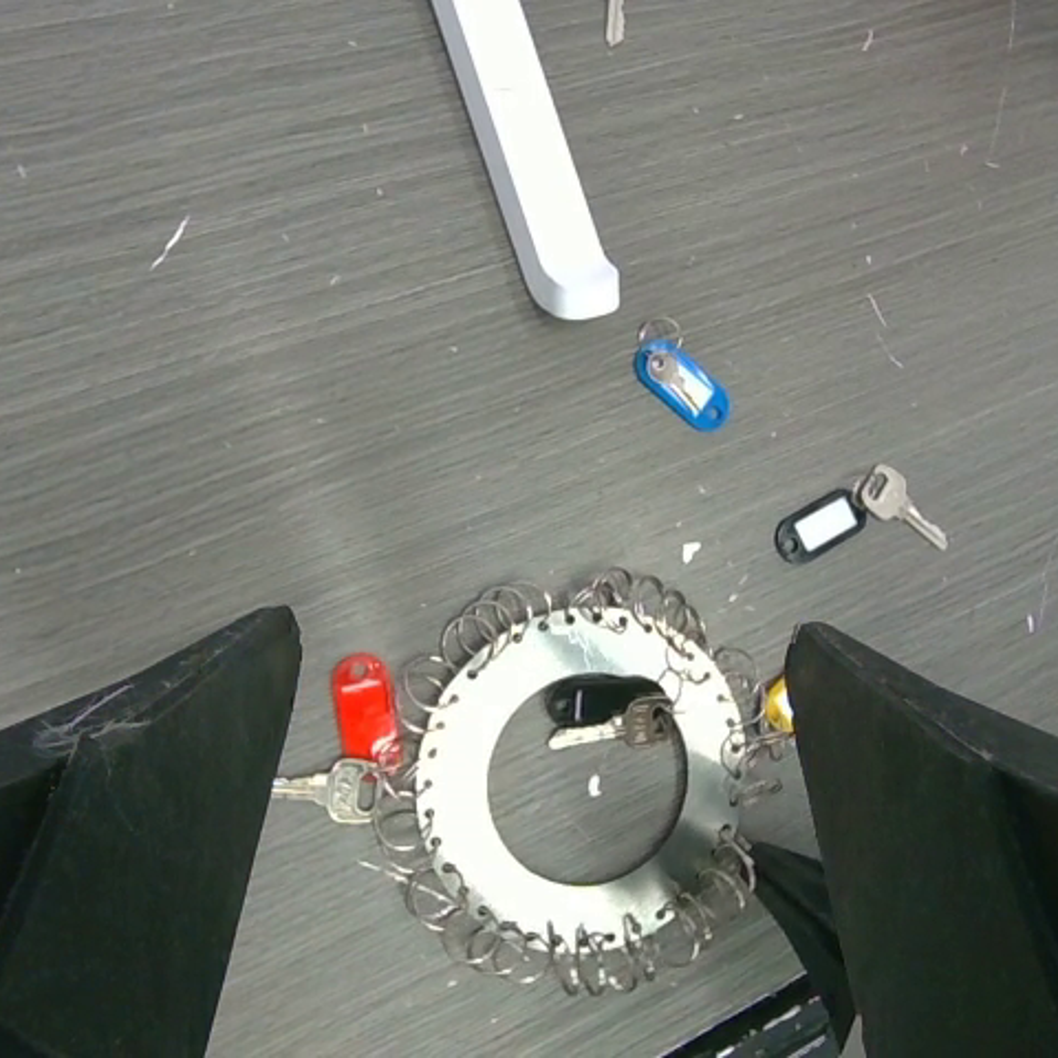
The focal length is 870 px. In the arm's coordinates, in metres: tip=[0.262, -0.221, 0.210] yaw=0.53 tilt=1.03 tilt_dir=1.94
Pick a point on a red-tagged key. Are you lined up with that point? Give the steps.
Red-tagged key: pixel (364, 699)
Where the gripper would land if it went straight down: (410, 634)
Offset right in the image ~ -0.017 m
Offset up in the image ~ -0.025 m
Image right, in the arm's axes = (cos(yaw), sin(yaw)) = (cos(0.53), sin(0.53)) = (0.863, 0.506)
Image up, in the arm's axes = (-sin(yaw), cos(yaw)) = (-0.506, 0.863)
Move = offset right * image right + offset up * image up = -0.017 * (0.863, 0.506) + (-0.025) * (-0.506, 0.863) = (-0.002, -0.030) m
Goal = tip + move = (0.262, -0.221) + (-0.002, -0.030) = (0.260, -0.251) m
Distance to move = sqrt((-0.002)**2 + (-0.030)**2) = 0.030 m
Lined up (within 0.02 m)? 0.030 >= 0.02, so no
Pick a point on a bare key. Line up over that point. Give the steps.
Bare key: pixel (884, 497)
Where the gripper would land if it went straight down: (410, 634)
Offset right in the image ~ 0.217 m
Offset up in the image ~ 0.068 m
Image right, in the arm's axes = (cos(yaw), sin(yaw)) = (cos(0.53), sin(0.53)) = (0.863, 0.506)
Image up, in the arm's axes = (-sin(yaw), cos(yaw)) = (-0.506, 0.863)
Move = offset right * image right + offset up * image up = 0.217 * (0.863, 0.506) + 0.068 * (-0.506, 0.863) = (0.153, 0.168) m
Goal = tip + move = (0.262, -0.221) + (0.153, 0.168) = (0.415, -0.053) m
Distance to move = sqrt(0.153**2 + 0.168**2) = 0.227 m
Lined up to begin with (within 0.02 m)? 0.227 >= 0.02, so no
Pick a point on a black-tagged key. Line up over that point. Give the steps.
Black-tagged key: pixel (829, 519)
Where the gripper would land if it went straight down: (410, 634)
Offset right in the image ~ 0.186 m
Offset up in the image ~ 0.054 m
Image right, in the arm's axes = (cos(yaw), sin(yaw)) = (cos(0.53), sin(0.53)) = (0.863, 0.506)
Image up, in the arm's axes = (-sin(yaw), cos(yaw)) = (-0.506, 0.863)
Move = offset right * image right + offset up * image up = 0.186 * (0.863, 0.506) + 0.054 * (-0.506, 0.863) = (0.133, 0.141) m
Goal = tip + move = (0.262, -0.221) + (0.133, 0.141) = (0.395, -0.080) m
Distance to move = sqrt(0.133**2 + 0.141**2) = 0.194 m
Lined up to begin with (within 0.02 m)? 0.194 >= 0.02, so no
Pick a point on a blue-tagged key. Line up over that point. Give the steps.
Blue-tagged key: pixel (668, 373)
Where the gripper would land if it went straight down: (410, 634)
Offset right in the image ~ 0.106 m
Offset up in the image ~ 0.114 m
Image right, in the arm's axes = (cos(yaw), sin(yaw)) = (cos(0.53), sin(0.53)) = (0.863, 0.506)
Image up, in the arm's axes = (-sin(yaw), cos(yaw)) = (-0.506, 0.863)
Move = offset right * image right + offset up * image up = 0.106 * (0.863, 0.506) + 0.114 * (-0.506, 0.863) = (0.034, 0.152) m
Goal = tip + move = (0.262, -0.221) + (0.034, 0.152) = (0.296, -0.069) m
Distance to move = sqrt(0.034**2 + 0.152**2) = 0.156 m
Lined up to begin with (within 0.02 m)? 0.156 >= 0.02, so no
